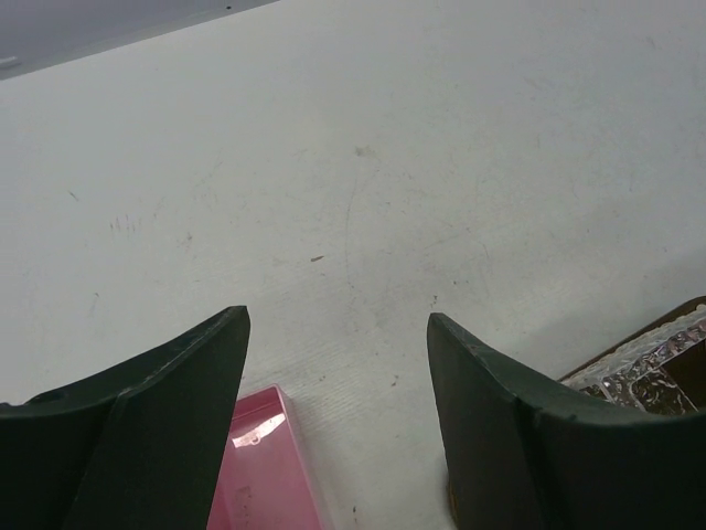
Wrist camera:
What's the range from the camera to the pink bin at (263, 488)? (Unit: inches) A rough figure will do.
Approximately 13 in.

Whether the pink bin at (263, 488) is to the gripper's right. Reply YES or NO.
NO.

